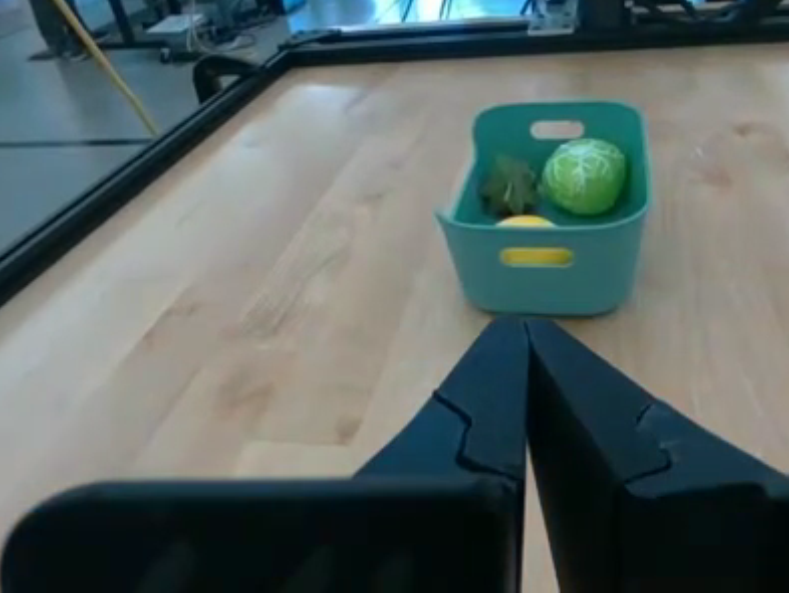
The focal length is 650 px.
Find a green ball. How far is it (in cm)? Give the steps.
Pixel: (587, 169)
Opposite edges: (543, 176), (625, 176)
Size in the image = 625 - 543 = 82 px
Physical size: about 4.9 cm
Distance from the camera = focal length * physical size / size in the image = 650 * 4.9 / 82 = 38.8 cm
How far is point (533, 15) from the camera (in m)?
0.761
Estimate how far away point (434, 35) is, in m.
0.759
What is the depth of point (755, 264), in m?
0.348
